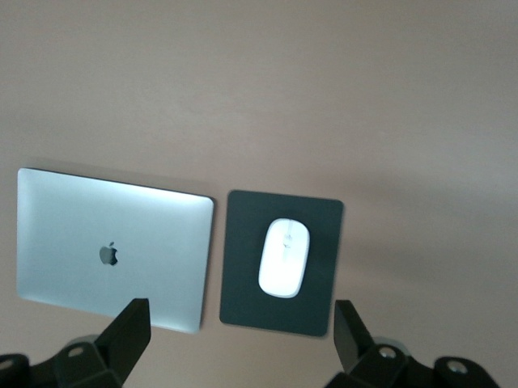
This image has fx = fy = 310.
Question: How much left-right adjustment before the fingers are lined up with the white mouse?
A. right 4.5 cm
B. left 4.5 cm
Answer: A

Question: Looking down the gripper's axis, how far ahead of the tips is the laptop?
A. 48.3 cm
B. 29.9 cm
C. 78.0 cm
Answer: B

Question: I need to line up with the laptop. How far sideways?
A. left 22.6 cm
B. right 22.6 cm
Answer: A

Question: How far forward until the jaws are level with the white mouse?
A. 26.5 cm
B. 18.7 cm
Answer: A

